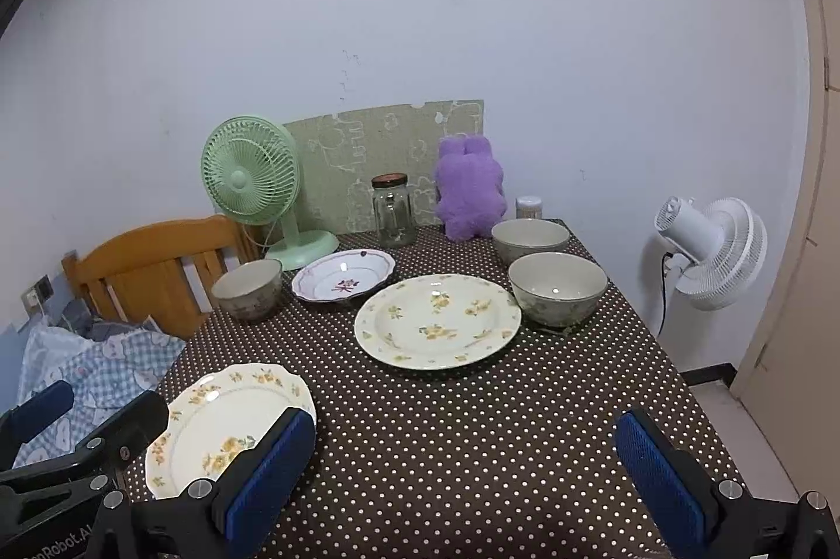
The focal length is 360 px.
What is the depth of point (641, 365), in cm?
39.2
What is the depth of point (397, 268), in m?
0.626
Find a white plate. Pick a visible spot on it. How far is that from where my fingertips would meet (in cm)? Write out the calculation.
Where the fingertips would meet: at (468, 406), depth ≈ 12.9 cm
White plate: at (433, 320), depth ≈ 47.9 cm
Forward = object depth − fingertip depth = 47.9 − 12.9 = 35.0 cm
Right of the fingertips ≈ -4.3 cm
Down from the fingertips ≈ -2.0 cm
Straight-line distance = √(forward² + right² + down²) = √(35.0² + (-4.3)² + (-2.0)²) = 35.3 cm
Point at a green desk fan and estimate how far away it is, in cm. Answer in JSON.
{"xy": [248, 156], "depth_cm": 49.0}
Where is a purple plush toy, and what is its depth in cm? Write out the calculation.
Location: (469, 177)
Edges: (438, 189), (501, 186)
Apparent size = √((501 − 438)² + (189 − 186)²) = 63 px
True size ≈ 12.6 cm
Depth = focal length × true size ÷ apparent size = 360 × 12.6 ÷ 63 = 72.0 cm
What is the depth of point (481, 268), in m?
0.611
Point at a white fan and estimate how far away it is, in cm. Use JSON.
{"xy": [719, 243], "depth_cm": 65.3}
